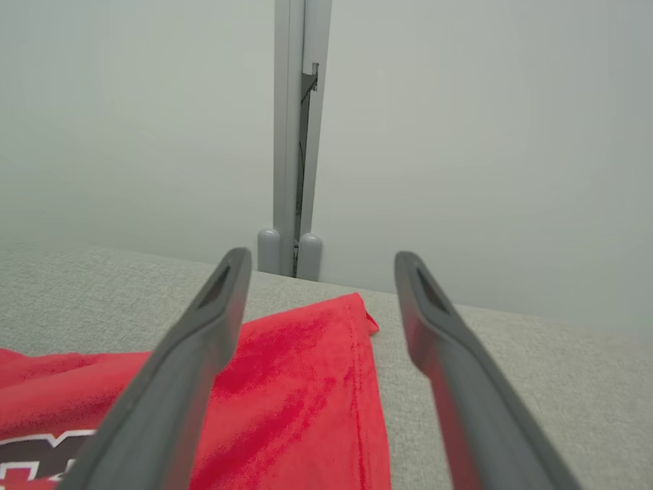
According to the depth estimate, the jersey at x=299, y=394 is 214 millimeters from the camera.
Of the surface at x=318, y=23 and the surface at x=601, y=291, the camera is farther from the surface at x=601, y=291.
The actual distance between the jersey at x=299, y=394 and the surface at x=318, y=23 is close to 419 millimeters.
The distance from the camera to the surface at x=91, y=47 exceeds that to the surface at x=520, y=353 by 212 millimeters.
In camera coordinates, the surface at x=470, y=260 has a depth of 580 millimeters.
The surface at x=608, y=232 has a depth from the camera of 519 millimeters.
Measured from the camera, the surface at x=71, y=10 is 465 millimeters away.
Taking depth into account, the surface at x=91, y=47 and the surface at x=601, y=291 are 836 millimeters apart.
